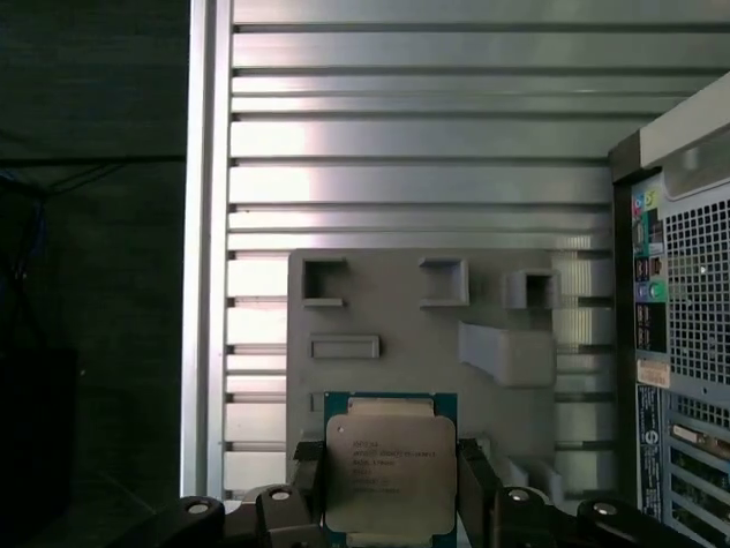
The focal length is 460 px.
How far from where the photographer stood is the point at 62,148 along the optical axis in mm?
1277

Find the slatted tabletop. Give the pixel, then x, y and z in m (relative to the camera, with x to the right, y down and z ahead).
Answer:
(422,136), at (0.049, -0.118, 0.394)

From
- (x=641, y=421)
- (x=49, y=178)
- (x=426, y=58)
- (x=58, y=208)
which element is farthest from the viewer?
(x=58, y=208)

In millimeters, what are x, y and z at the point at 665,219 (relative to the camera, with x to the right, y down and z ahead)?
(217, -39, 328)

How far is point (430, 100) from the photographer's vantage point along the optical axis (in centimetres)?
39.6

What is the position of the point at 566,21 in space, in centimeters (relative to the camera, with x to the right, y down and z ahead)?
(17.7, -22.2, 40.1)

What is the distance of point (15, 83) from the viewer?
1.295m

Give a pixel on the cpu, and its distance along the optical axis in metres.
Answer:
(390,481), 0.147 metres

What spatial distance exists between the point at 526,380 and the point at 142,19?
1515mm

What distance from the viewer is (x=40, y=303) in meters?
1.232

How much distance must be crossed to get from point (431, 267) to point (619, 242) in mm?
152

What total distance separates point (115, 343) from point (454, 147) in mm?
1155

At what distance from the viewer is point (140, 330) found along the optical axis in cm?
122.3

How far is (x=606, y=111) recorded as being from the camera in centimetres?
39.5

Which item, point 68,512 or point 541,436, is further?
point 68,512

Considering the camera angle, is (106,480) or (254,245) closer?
(254,245)

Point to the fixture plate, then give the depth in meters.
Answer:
(435, 333), 0.375 meters

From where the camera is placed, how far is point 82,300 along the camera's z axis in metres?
1.233

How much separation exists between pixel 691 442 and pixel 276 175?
374 mm

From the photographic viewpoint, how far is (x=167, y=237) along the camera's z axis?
124.5 centimetres
